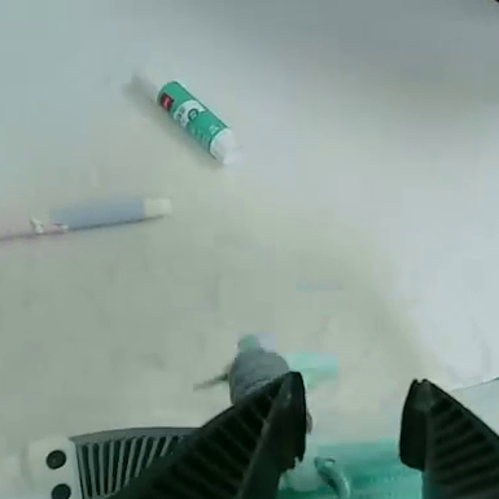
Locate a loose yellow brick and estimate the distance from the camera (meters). not in view
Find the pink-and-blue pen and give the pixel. x=46, y=223
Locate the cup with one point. not in frame
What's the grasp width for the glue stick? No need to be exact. 0.02 m
